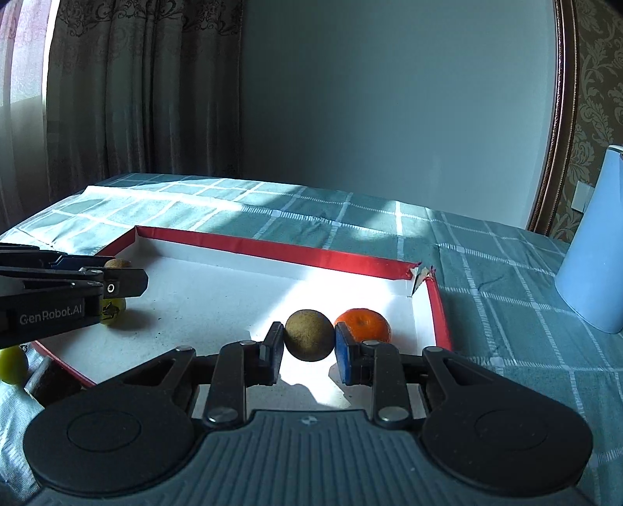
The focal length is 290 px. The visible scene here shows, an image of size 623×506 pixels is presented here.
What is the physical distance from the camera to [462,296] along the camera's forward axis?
0.28m

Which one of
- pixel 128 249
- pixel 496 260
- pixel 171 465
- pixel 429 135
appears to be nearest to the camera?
pixel 171 465

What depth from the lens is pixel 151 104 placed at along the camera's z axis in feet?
2.65

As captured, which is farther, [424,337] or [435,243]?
[435,243]

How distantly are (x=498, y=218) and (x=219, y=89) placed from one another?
1.21m

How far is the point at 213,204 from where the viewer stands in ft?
1.43

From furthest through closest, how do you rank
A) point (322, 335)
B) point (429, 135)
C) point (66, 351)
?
point (429, 135), point (66, 351), point (322, 335)

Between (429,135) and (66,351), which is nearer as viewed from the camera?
(66,351)

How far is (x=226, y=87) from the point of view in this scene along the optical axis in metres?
1.08

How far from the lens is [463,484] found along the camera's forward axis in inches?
1.33

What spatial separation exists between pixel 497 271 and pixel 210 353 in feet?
1.16

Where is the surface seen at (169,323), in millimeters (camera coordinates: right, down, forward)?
(-115, 52, 217)

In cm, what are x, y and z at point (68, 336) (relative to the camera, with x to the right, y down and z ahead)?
(-20.8, 6.7, 18.1)

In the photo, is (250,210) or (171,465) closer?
(171,465)

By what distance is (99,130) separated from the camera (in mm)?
677

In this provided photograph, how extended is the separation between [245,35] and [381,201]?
107.8 cm

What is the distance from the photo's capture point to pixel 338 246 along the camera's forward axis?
0.35 metres

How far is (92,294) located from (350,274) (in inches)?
8.57

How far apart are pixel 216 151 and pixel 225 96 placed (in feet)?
0.84

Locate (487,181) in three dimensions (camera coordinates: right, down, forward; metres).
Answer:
(0.588, -0.259, 0.804)

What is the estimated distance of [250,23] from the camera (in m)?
0.94

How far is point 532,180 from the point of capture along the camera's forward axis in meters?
0.70

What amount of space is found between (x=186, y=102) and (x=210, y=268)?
996mm
